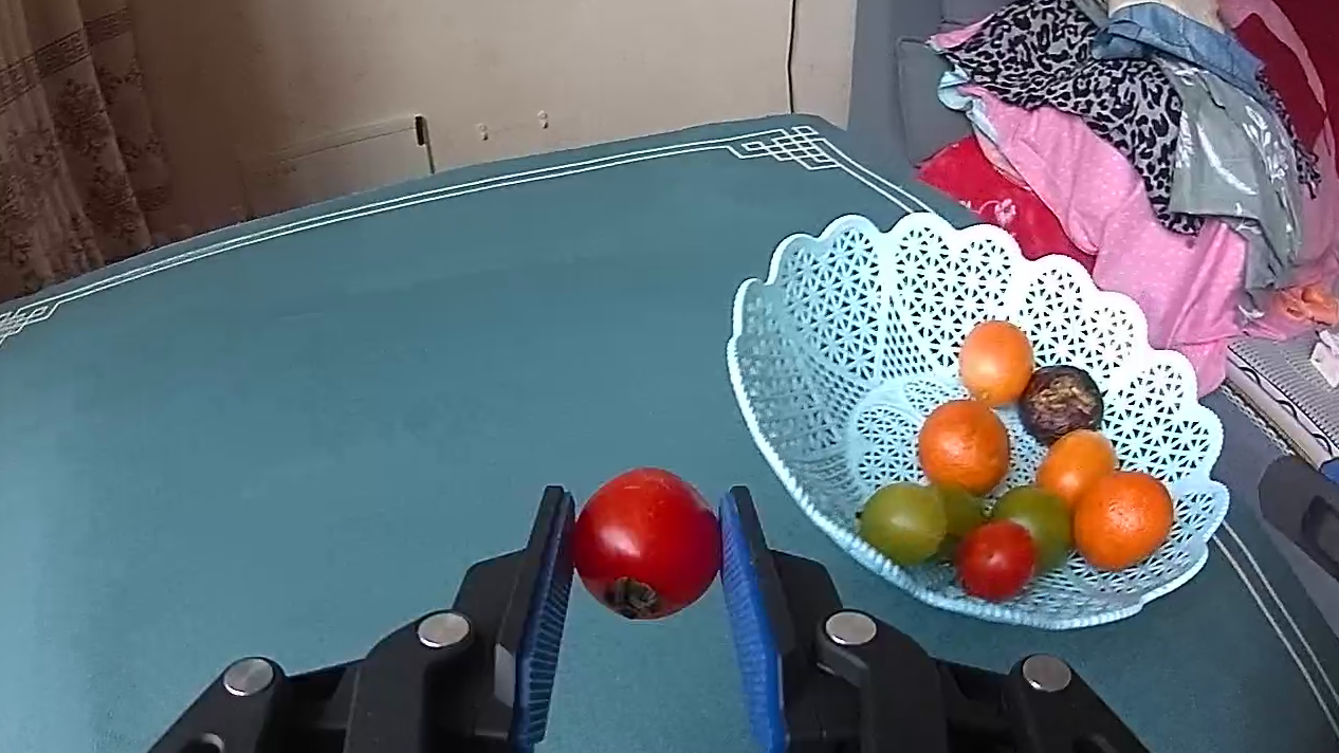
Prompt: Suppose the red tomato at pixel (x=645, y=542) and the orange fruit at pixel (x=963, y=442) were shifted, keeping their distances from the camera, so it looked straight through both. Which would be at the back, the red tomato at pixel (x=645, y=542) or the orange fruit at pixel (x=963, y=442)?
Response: the orange fruit

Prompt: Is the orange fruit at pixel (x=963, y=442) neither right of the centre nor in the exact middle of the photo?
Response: no

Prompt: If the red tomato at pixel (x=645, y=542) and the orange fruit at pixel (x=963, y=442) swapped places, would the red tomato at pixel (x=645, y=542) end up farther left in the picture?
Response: no

